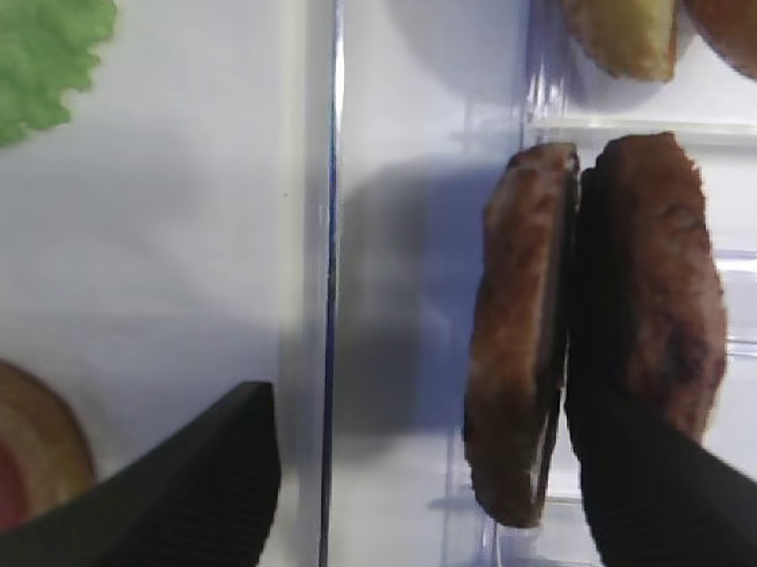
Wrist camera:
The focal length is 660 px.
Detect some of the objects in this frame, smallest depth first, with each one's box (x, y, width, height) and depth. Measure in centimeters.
1. brown sausage: [463, 143, 115, 385]; 11.4 cm
2. brown sausage: [567, 132, 160, 320]; 11.6 cm

